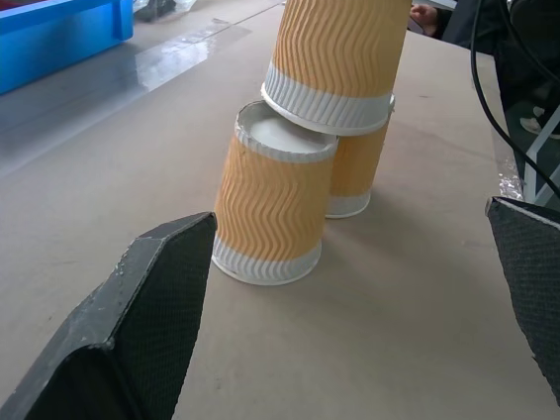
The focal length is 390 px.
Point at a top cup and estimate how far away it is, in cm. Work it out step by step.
Location: (330, 77)
Endpoints: (280, 28), (400, 54)
Size in pixels = sqrt((400 - 280)**2 + (54 - 28)**2) = 123 px
Real size ~ 6.3 cm
Distance from the camera = focal length * real size / size in pixels = 390 * 6.3 / 123 = 20.0 cm
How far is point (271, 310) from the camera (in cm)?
21.3
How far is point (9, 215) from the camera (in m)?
0.22
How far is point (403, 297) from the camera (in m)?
0.24
